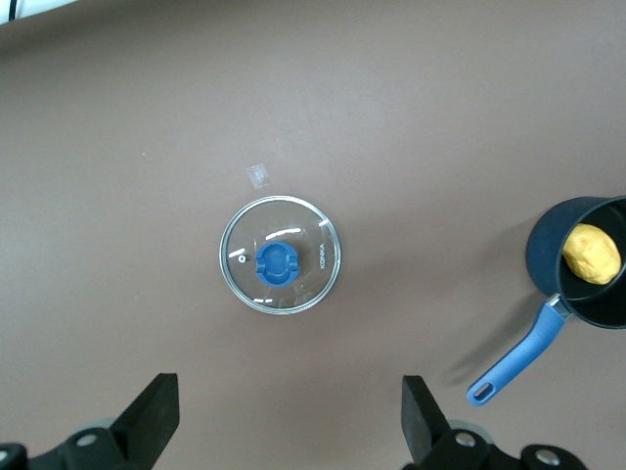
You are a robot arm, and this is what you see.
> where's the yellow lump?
inside the dark blue pot
> How far is the fingertip position from the pot near (548, 260)?
Approximately 45.0 centimetres
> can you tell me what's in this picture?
a clear round lid with a blue knob lies on a plain grayish-beige surface, with a blue-handled pot holding something yellow off to the right and two black gripper fingers at the bottom.
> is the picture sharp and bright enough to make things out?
yes, it's evenly lit and fairly clear, with some soft shadows on the surface.
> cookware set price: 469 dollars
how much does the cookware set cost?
469 dollars
